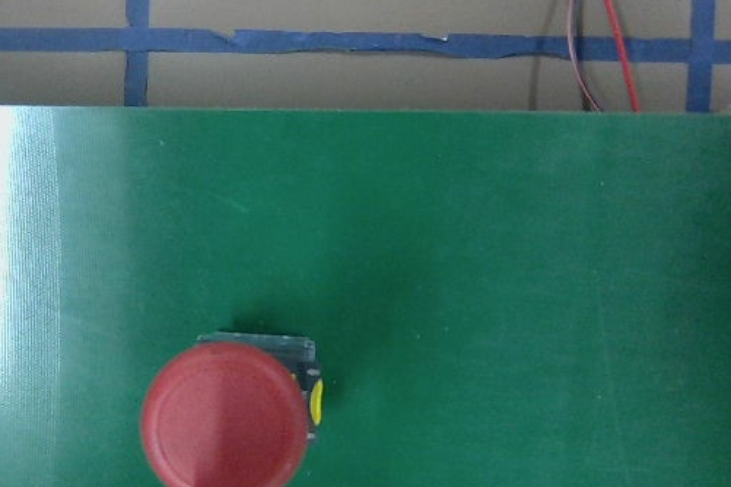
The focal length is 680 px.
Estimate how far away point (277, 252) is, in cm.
22.3
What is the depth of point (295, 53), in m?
0.286
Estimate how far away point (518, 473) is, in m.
0.224
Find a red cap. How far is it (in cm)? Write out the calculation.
Pixel: (222, 422)
Edge pixels: (142, 425), (307, 425)
Size in pixels = 307 − 142 = 165 px
Real size ≈ 3.9 cm
Depth = focal length × real size ÷ size in pixels = 680 × 3.9 ÷ 165 = 16.1 cm
